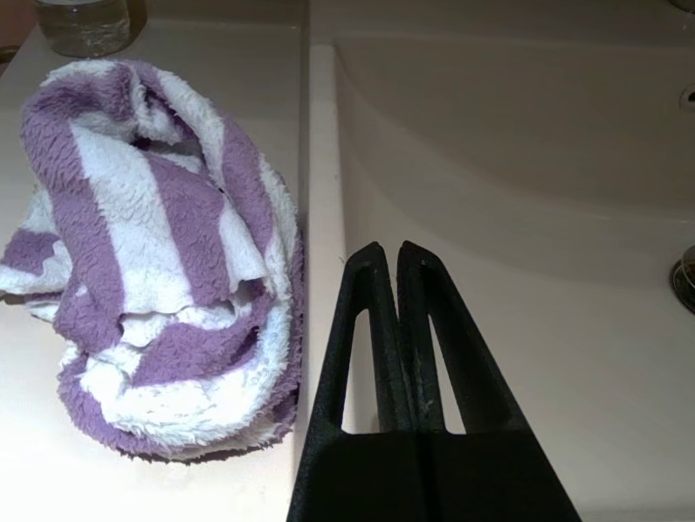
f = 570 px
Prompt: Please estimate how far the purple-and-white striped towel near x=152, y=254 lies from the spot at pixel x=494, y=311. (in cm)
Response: 23.0 centimetres.

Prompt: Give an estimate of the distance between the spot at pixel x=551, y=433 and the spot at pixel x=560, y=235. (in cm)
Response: 17.2 centimetres.

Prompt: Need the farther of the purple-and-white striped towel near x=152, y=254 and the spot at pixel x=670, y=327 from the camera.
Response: The spot at pixel x=670, y=327.

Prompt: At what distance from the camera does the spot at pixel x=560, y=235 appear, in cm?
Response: 43.6 centimetres.

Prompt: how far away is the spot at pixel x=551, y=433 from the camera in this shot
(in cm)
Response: 32.0 centimetres.

